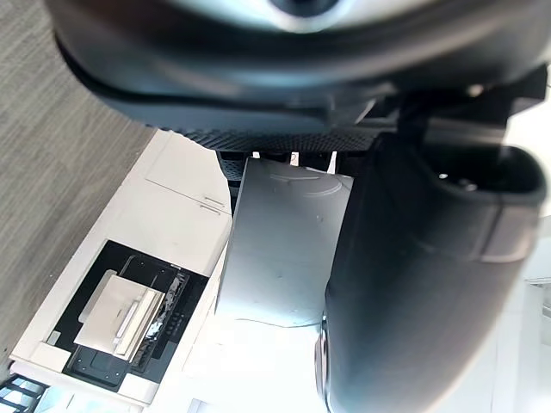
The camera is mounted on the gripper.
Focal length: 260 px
Taking depth into account, the cup at x=284, y=249 and point x=360, y=256 are 3.8 cm apart.
Comparing how far point x=221, y=52 and point x=214, y=134 are from the camera, the farther is point x=214, y=134.
Ranking point x=256, y=336 and point x=360, y=256 by depth, the farther comes out as point x=256, y=336.
Of the two, the cup at x=284, y=249 and point x=467, y=72, the farther is the cup at x=284, y=249.
The segment joining point x=221, y=52 and point x=362, y=391 has a length of 7.7 cm.
The Euclidean distance from point x=214, y=134 to point x=256, y=336 measures 7.0 cm.
